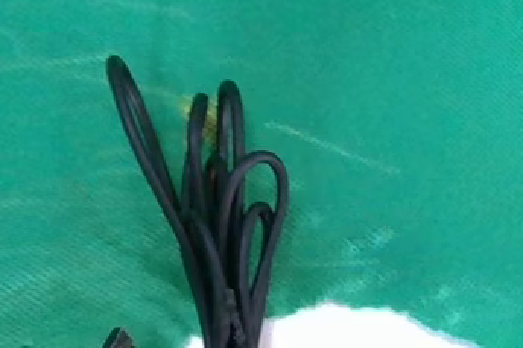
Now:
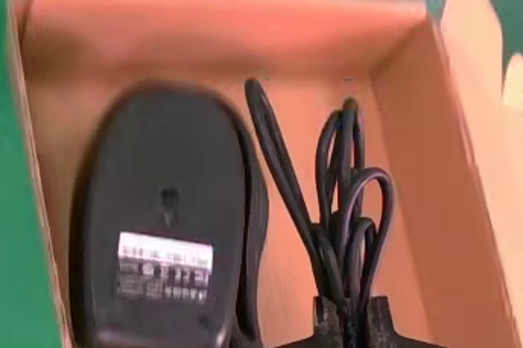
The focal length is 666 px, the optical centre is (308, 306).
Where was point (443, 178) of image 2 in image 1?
out of view
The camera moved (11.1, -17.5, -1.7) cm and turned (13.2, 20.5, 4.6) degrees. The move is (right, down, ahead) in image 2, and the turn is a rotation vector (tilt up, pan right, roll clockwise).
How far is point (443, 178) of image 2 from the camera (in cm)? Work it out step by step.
In image 1: out of view, so can't triangulate
Depth ~ 32.7 cm
